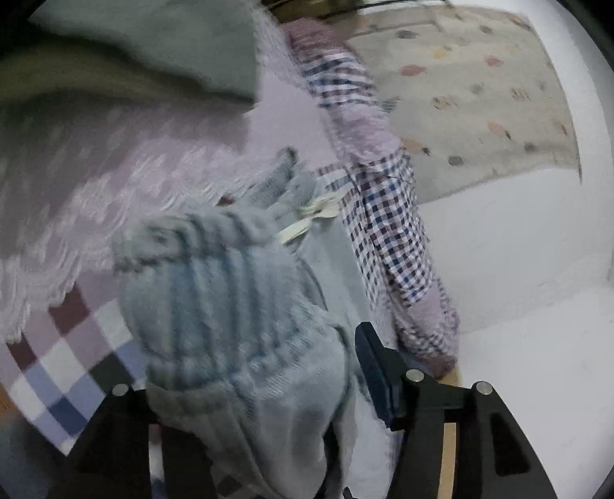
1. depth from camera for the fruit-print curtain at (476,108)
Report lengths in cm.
99.3 cm
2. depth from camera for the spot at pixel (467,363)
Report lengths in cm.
124.6 cm
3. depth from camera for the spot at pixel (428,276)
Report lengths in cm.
102.9 cm
